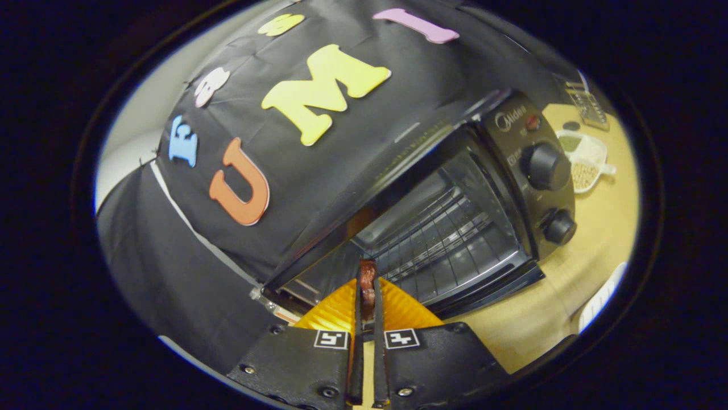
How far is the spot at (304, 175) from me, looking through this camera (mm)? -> 494 mm
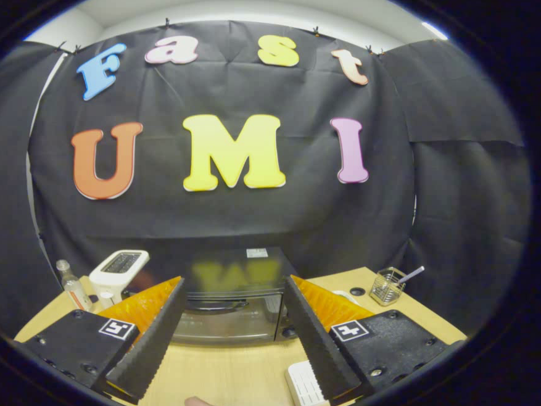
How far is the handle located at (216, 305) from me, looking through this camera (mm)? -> 264 mm
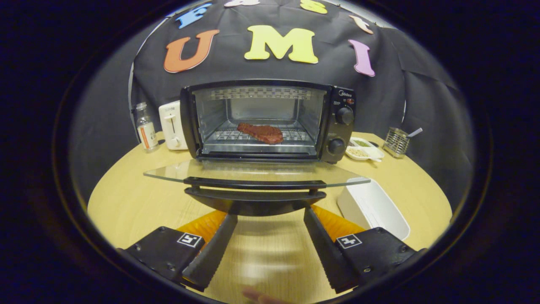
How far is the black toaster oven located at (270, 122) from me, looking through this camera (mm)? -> 436 mm
